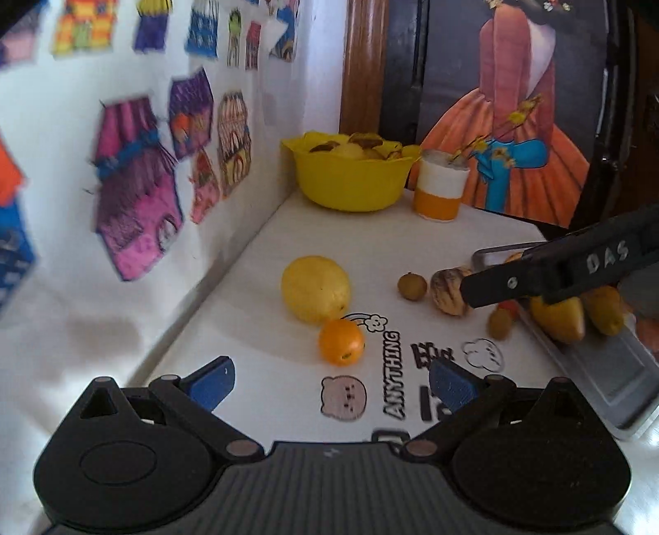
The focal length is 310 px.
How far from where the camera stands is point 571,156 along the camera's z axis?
641mm

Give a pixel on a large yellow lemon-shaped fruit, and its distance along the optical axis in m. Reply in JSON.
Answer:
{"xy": [315, 289], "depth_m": 0.226}

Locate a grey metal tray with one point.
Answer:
[610,371]

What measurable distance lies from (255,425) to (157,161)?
178 millimetres

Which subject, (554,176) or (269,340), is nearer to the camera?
(269,340)

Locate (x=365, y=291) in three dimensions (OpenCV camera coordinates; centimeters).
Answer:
(3.3, 0.6, 29.8)

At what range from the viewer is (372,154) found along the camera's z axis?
0.459 meters

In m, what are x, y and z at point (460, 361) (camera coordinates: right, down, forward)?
(0.105, 0.063, 0.230)

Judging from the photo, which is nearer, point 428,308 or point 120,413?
point 120,413

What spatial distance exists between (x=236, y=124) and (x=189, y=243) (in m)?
0.134

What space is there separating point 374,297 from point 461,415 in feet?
0.736

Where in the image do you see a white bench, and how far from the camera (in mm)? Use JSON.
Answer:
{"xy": [371, 243], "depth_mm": 379}

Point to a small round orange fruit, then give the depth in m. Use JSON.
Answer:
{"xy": [342, 343], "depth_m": 0.207}

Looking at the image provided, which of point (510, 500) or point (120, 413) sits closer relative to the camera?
point (510, 500)

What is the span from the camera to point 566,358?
0.227 meters

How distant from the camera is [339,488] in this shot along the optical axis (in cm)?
4.8

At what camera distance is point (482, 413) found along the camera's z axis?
6.7 centimetres

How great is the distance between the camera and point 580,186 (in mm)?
689

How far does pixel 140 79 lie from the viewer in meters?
0.119

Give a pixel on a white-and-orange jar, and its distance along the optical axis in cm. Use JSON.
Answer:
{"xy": [439, 189], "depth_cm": 42.4}

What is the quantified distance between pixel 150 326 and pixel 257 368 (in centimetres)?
8.2

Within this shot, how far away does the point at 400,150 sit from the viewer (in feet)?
1.542

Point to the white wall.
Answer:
(62, 288)
